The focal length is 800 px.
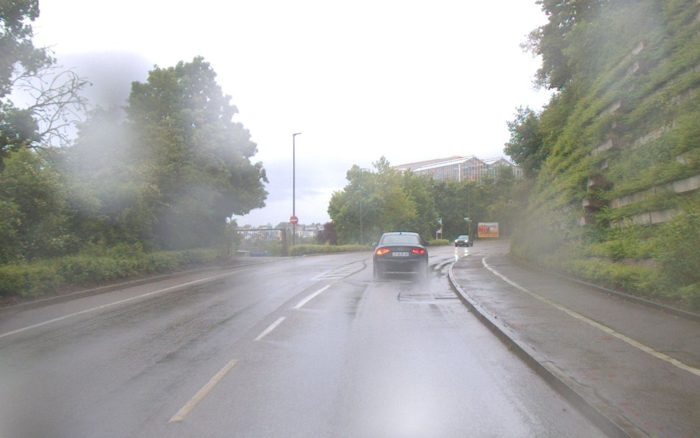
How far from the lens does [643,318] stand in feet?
37.4

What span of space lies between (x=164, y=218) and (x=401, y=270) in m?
8.44

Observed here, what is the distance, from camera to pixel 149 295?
1802 centimetres

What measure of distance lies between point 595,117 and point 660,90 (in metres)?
5.66

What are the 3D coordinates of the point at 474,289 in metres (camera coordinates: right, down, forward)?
(2.83, 1.54, 18.15)

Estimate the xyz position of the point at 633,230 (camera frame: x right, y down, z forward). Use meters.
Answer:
(7.25, 0.28, 20.28)

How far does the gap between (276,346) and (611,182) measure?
16.8 m

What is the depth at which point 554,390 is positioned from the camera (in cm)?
740

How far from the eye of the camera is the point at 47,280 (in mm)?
15818

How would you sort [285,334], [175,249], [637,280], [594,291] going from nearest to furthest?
[285,334] → [637,280] → [594,291] → [175,249]

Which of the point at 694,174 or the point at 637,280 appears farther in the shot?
the point at 694,174

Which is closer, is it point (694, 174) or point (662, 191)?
point (694, 174)

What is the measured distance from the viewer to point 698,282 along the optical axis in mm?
12388

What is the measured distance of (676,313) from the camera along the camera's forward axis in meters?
11.9

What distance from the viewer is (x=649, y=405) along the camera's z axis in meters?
6.14

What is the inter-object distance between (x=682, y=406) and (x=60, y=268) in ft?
46.2

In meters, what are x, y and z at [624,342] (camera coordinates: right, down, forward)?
(3.22, 1.39, 9.32)

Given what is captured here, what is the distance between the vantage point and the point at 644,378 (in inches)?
283

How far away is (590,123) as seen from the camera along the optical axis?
93.9 ft

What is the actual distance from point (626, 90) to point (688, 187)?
344 inches

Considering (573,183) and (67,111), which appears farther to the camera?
(573,183)

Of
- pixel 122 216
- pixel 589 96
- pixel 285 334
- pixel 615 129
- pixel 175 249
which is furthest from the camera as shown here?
pixel 589 96

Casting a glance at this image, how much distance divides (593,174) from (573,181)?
89.0 inches
